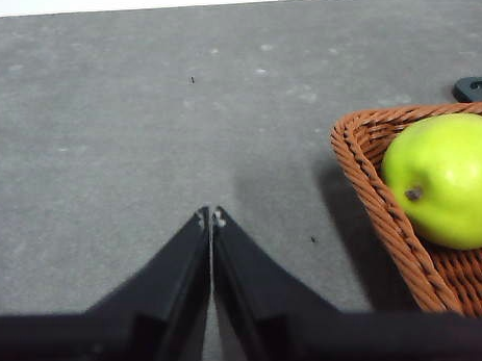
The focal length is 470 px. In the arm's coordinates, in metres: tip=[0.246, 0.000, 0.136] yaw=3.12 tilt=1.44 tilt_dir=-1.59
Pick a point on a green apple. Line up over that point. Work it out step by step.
Green apple: pixel (458, 179)
Going straight down, the gripper lands: below the image
Gap right in the image ≈ 0.119 m
Gap up in the image ≈ 0.099 m
Image right, in the arm's axes = (cos(yaw), sin(yaw)) = (cos(3.12), sin(3.12)) = (-1.000, 0.022)
Image up, in the arm's axes = (-sin(yaw), cos(yaw)) = (-0.022, -1.000)
Move = gap right × image right + gap up × image up = 0.119 × (-1.000, 0.022) + 0.099 × (-0.022, -1.000) = (-0.121, -0.096) m
Target = tip + move = (0.246, 0.000) + (-0.121, -0.096) = (0.125, -0.096) m
Length of the move = √((-0.121)² + (-0.096)²) = 0.154 m
Lined up before moving (within 0.02 m)? 0.154 ≥ 0.02, so no
